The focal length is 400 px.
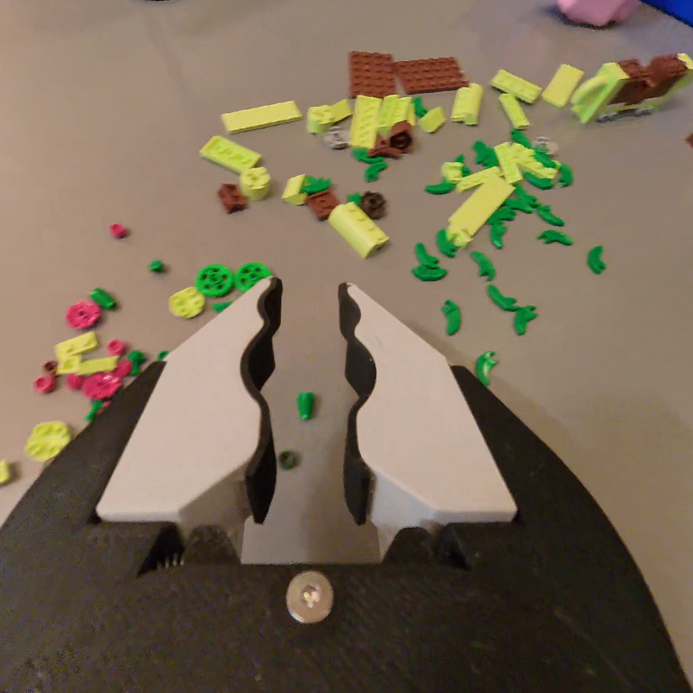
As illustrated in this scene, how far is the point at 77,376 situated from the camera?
0.167m

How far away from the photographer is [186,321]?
0.190 meters

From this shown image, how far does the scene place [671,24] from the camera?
350mm

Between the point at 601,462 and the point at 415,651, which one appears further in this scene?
the point at 601,462

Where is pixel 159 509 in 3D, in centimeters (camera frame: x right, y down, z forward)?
(-3.0, 2.6, 6.3)

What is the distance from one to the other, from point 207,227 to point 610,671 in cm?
22.1

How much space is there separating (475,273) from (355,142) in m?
0.114

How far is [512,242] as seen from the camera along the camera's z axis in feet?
0.774

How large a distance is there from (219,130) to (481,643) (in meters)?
0.275

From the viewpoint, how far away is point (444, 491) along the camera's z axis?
0.230 ft

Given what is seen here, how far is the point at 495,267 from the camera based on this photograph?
0.228m

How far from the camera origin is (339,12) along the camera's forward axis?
305 mm

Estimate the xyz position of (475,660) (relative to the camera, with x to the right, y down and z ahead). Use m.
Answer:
(0.014, 0.035, 0.048)

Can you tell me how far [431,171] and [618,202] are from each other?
0.393 feet

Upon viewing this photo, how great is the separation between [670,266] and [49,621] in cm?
30.9

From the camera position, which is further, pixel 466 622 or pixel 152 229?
pixel 152 229

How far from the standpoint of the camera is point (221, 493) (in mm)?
67

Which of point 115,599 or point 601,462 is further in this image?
point 601,462

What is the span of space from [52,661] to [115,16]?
1.270 feet

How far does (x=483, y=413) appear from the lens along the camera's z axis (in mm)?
85

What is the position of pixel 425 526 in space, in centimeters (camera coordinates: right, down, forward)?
(1.3, 2.9, 6.7)
